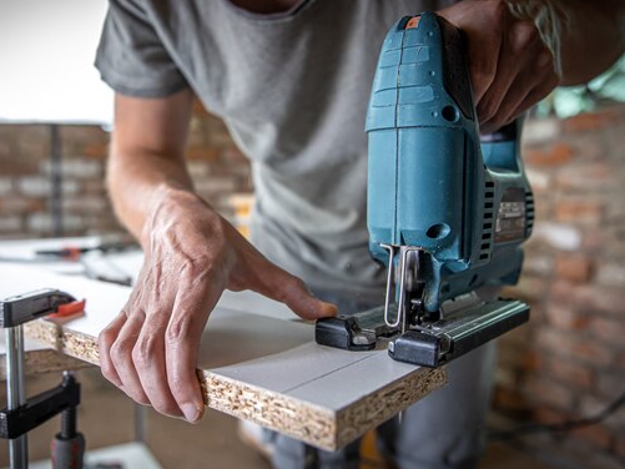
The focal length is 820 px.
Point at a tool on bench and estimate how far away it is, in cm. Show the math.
Position in the image: (436, 205)
Edge pixels: (431, 13), (438, 364)
Size in pixels = sqrt((438 - 431)**2 + (364 - 13)**2) = 351 px
Physical size ~ 21.1 cm
Depth = focal length * physical size / size in pixels = 820 * 21.1 / 351 = 49.3 cm
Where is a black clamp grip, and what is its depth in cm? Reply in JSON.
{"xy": [30, 307], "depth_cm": 55.5}
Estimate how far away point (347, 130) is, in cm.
69.7
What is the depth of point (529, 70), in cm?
52.3
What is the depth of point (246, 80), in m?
0.713
